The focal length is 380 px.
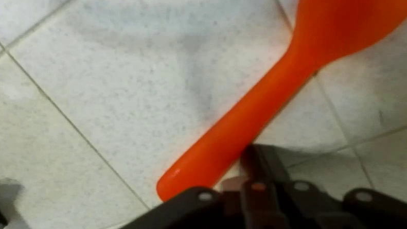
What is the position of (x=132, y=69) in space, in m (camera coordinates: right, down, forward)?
(-0.030, -0.019, 0.158)

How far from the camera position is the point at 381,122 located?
0.507 ft

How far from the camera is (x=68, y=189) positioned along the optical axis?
20.6 centimetres

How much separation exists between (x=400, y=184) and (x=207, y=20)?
0.368 ft

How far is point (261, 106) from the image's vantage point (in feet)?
0.491

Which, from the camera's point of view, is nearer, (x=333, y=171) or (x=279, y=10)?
(x=279, y=10)

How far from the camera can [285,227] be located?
0.322 ft

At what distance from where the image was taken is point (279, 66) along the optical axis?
144 mm

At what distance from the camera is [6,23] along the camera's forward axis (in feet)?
0.508

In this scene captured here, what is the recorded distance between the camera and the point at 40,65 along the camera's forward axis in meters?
0.163

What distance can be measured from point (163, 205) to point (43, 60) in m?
0.090

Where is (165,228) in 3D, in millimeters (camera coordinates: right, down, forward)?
(-11, 31, 102)

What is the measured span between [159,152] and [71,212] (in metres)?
0.078

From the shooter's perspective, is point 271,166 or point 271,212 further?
point 271,166

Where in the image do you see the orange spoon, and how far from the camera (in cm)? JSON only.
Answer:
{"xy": [293, 66], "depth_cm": 14.1}

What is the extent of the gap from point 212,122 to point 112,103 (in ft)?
0.151

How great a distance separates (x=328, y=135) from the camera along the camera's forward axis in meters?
0.161
